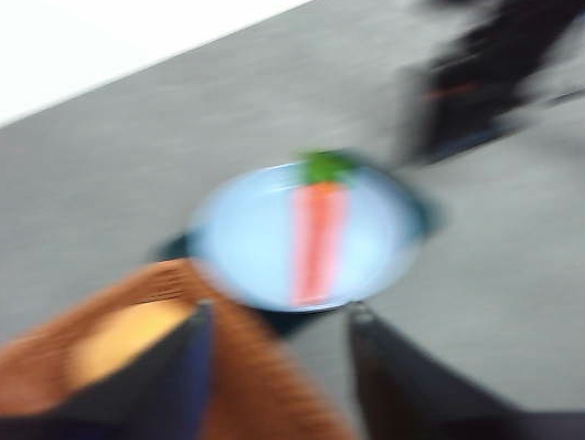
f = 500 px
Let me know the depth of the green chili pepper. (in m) This photo doesn't show any green chili pepper.
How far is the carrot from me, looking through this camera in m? 0.509 m
